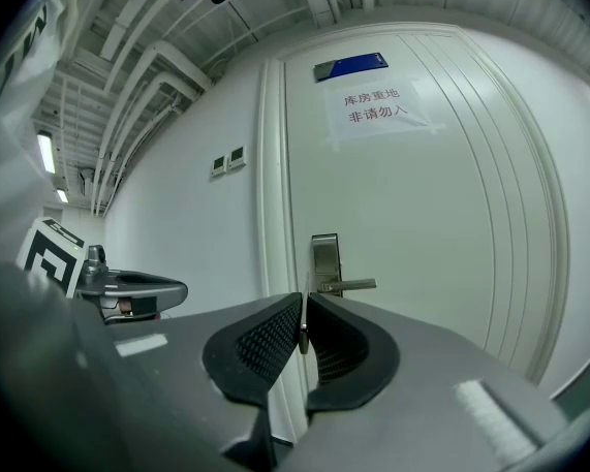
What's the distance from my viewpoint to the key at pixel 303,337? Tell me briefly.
Close to 0.11 m.
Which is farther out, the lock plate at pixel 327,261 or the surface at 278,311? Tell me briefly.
The lock plate at pixel 327,261, by depth.
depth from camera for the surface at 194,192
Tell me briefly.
0.68 m, roughly.
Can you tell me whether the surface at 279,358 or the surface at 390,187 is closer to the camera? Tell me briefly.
The surface at 279,358 sits closer.
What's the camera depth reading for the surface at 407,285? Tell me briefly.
Looks like 0.32 m.
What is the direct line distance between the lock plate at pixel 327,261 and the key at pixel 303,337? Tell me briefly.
0.30 m or so.
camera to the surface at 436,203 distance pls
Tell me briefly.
The depth is 0.29 m.
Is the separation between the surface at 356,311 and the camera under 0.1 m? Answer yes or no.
yes
